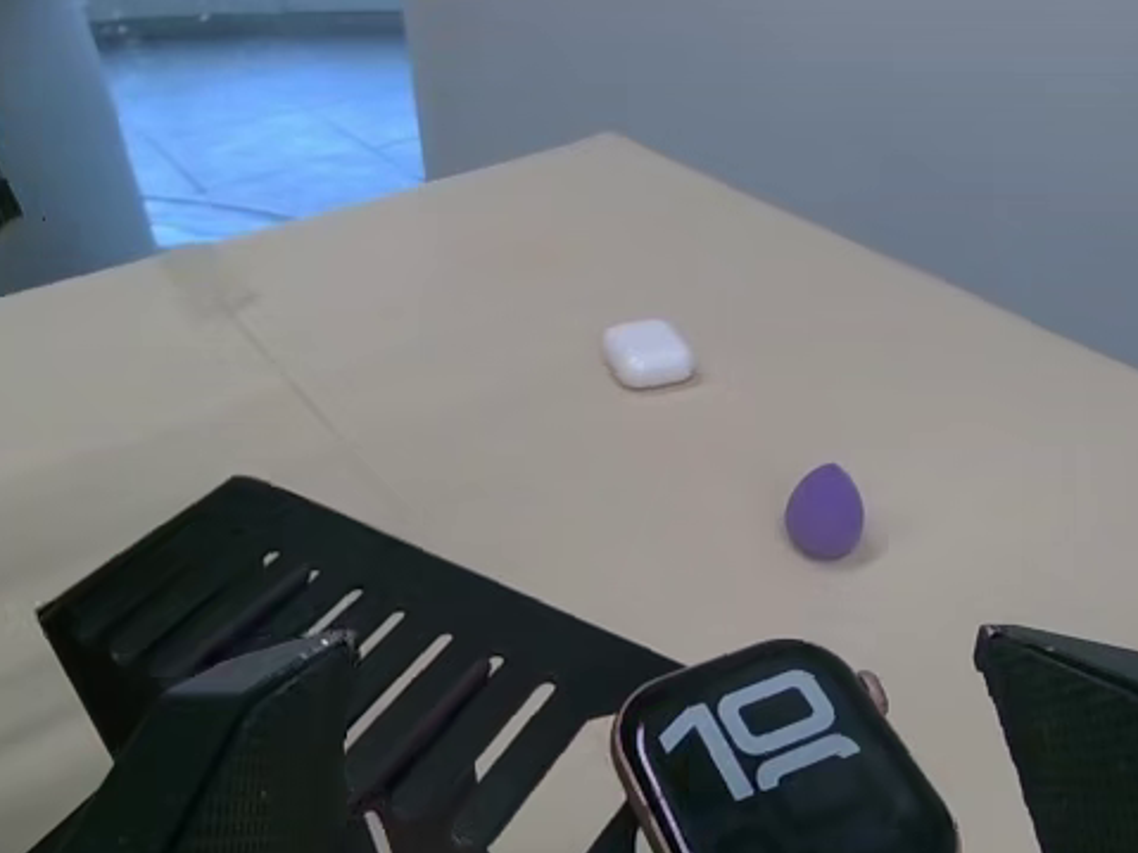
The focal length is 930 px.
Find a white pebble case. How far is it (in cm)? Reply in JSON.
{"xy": [647, 355], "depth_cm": 53.0}
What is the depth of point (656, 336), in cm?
54.1
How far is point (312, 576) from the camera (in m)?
0.155
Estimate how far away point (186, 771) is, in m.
0.069
